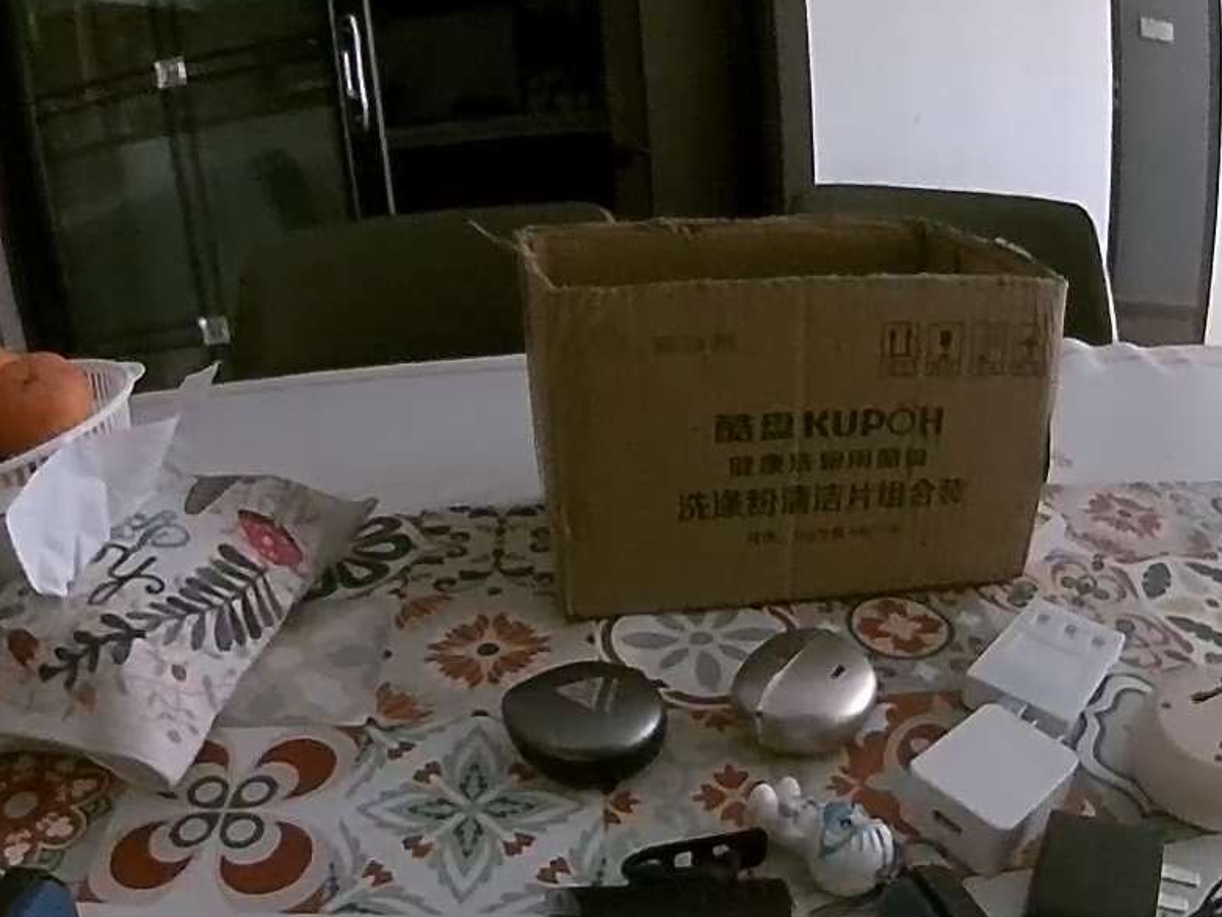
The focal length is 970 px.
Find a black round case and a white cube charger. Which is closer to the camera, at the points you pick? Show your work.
Black round case: pixel (583, 723), depth ≈ 33.4 cm
White cube charger: pixel (992, 786), depth ≈ 28.1 cm
Comparison: 28.1 < 33.4
Closer: white cube charger
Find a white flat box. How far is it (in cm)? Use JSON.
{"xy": [1045, 656], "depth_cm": 34.3}
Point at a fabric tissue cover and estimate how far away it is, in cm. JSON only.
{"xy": [144, 618], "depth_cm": 36.1}
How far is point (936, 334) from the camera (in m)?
0.346
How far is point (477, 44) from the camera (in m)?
1.521
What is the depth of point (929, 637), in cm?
39.2
